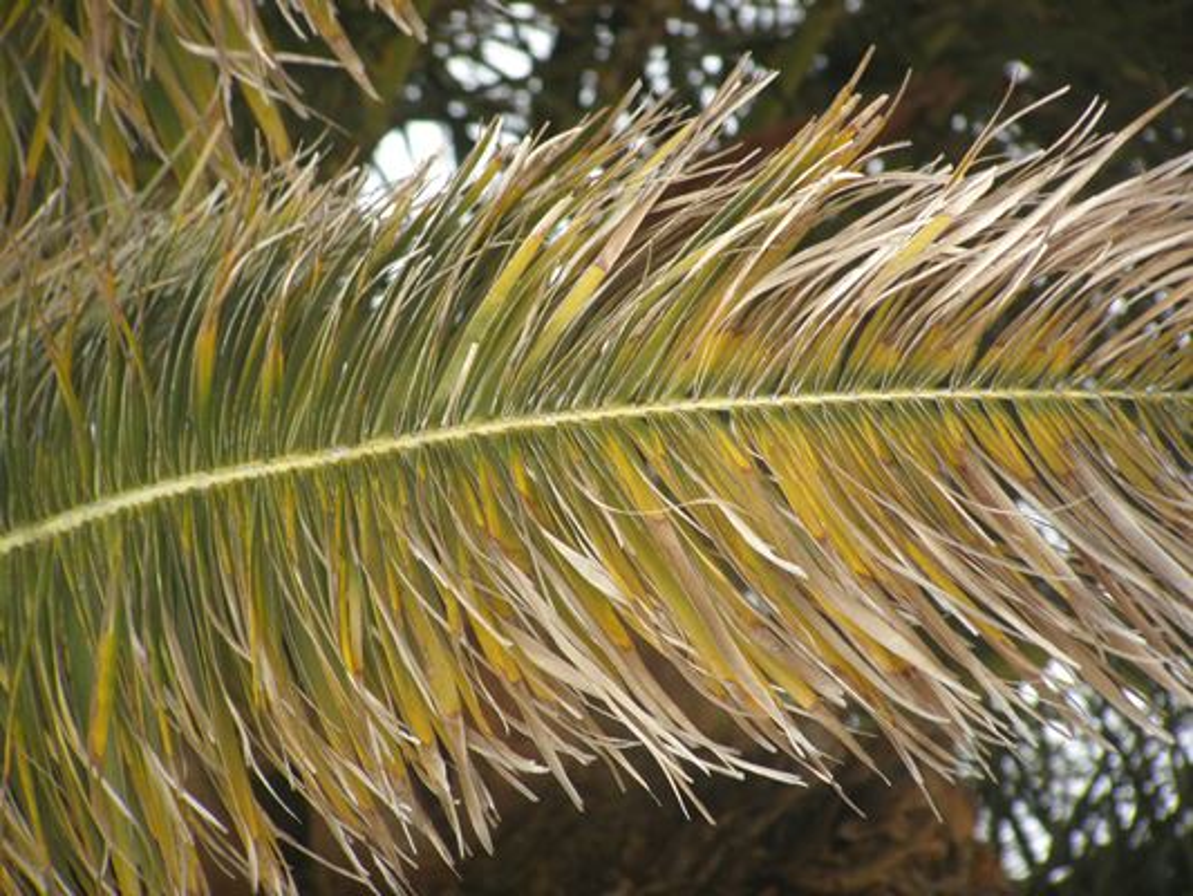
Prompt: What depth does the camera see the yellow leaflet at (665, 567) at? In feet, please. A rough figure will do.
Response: 8 ft

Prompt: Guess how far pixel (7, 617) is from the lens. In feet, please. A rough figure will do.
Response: 8 ft

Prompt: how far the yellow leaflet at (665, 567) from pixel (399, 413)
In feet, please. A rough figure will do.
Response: 1 ft

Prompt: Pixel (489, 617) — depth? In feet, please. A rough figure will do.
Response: 8 ft

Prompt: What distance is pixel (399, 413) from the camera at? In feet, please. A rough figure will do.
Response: 8 ft

